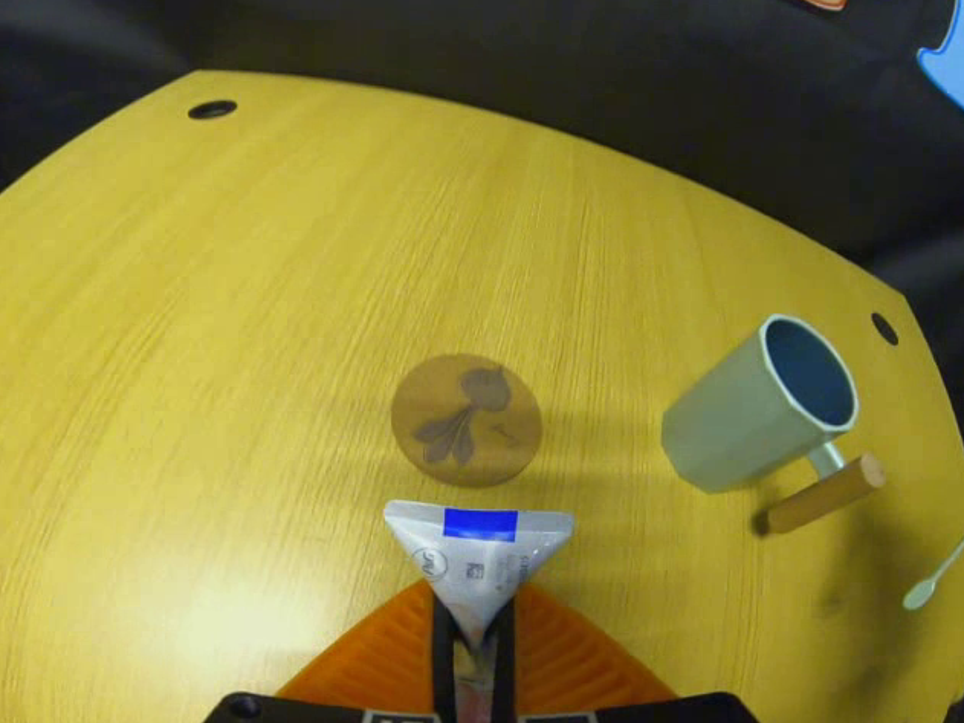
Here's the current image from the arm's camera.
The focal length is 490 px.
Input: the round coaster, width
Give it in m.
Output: 0.079 metres
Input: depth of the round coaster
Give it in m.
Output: 0.261 metres
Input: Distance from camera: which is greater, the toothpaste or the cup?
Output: the cup
